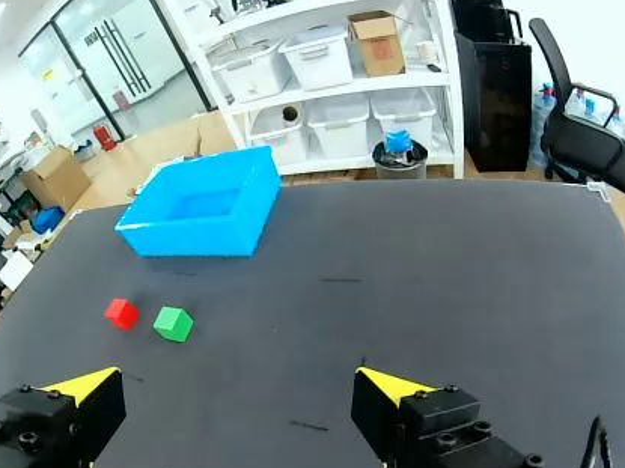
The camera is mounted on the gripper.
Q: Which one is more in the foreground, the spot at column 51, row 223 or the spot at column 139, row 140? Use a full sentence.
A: For the spot at column 51, row 223 versus the spot at column 139, row 140, closer to the camera is the spot at column 51, row 223.
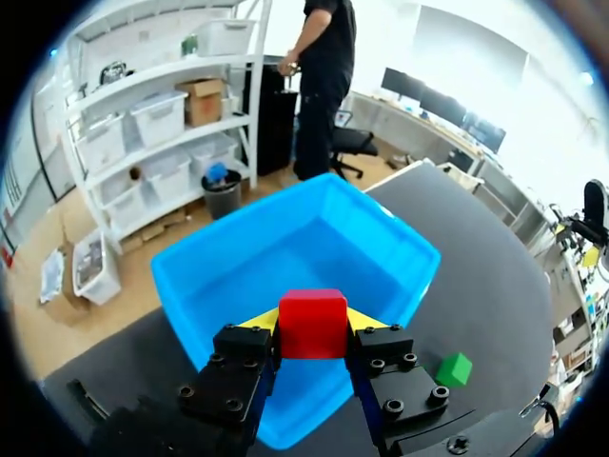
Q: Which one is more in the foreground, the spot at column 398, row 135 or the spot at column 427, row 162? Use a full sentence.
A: For the spot at column 398, row 135 versus the spot at column 427, row 162, closer to the camera is the spot at column 427, row 162.
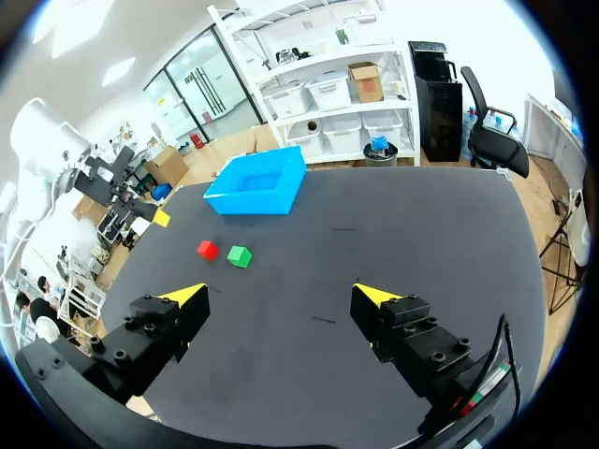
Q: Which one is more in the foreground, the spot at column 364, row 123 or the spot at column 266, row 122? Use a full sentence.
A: For the spot at column 364, row 123 versus the spot at column 266, row 122, closer to the camera is the spot at column 364, row 123.
